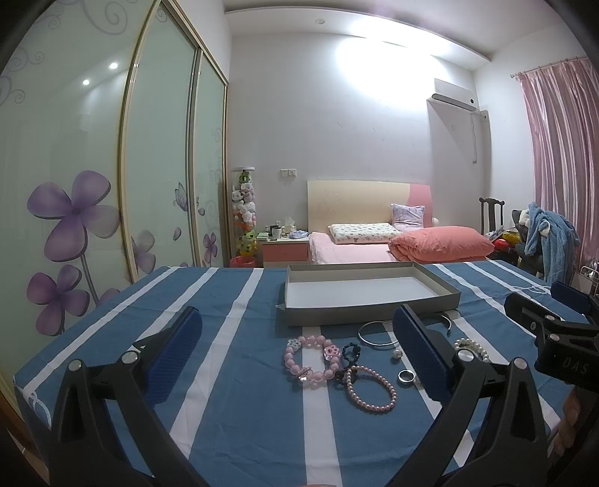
From the camera, how far is pixel (x=287, y=334)? Round it.
The photo places pixel (x=287, y=334) at a depth of 0.3 meters.

Check whether pixel (x=486, y=202) lies at a greater depth than pixel (x=184, y=292).
yes

Depth to pixel (x=222, y=205), please. Round it.
By my estimate, pixel (x=222, y=205) is 2.3 meters from the camera.

camera to pixel (x=139, y=215) longer than camera to pixel (x=185, y=143)?
no

From where this photo was taken, how far away is pixel (x=245, y=217)? Round it.
From the viewpoint of this photo, pixel (x=245, y=217) is 2.3 meters away.

Quick check: how far is pixel (x=486, y=202) from pixel (x=139, y=215)? Round it.
The 3D distance between pixel (x=486, y=202) and pixel (x=139, y=215) comes to 3.3 meters.

